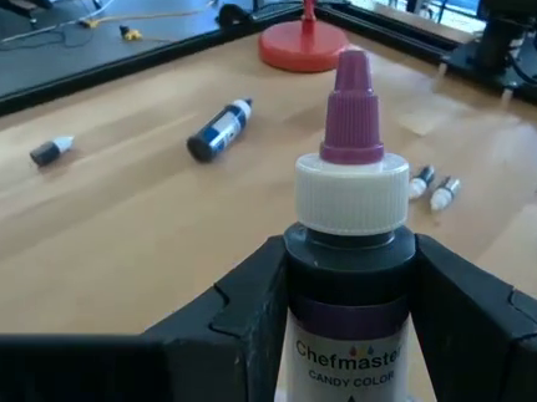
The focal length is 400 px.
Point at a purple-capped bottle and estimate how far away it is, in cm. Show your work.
Location: (350, 242)
Opposite edges: (292, 225), (403, 225)
Span in the image = 403 − 292 = 111 px
Actual span ≈ 2.8 cm
Distance = focal length × actual span / span in the image = 400 × 2.8 / 111 = 10.1 cm
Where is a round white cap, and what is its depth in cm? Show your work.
Location: (350, 196)
Opposite edges: (297, 194), (408, 194)
Span in the image = 408 − 297 = 111 px
Actual span ≈ 2.6 cm
Distance = focal length × actual span / span in the image = 400 × 2.6 / 111 = 9.4 cm
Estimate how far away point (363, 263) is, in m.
0.088
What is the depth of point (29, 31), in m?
2.870
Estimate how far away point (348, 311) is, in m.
0.088
